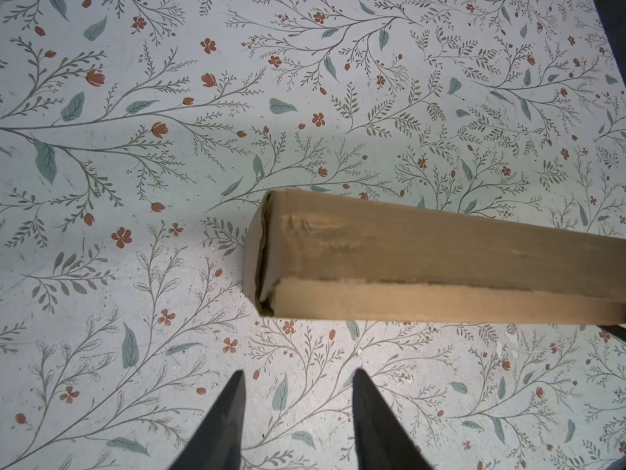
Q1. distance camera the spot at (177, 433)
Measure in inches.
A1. 8.6 inches

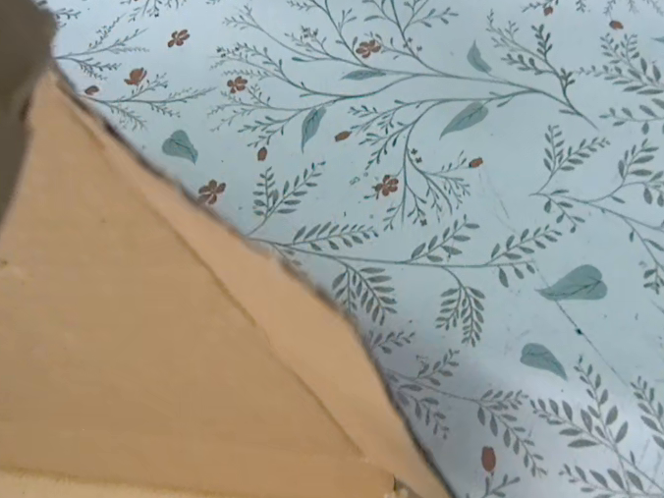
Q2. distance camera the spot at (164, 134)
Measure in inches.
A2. 17.5 inches

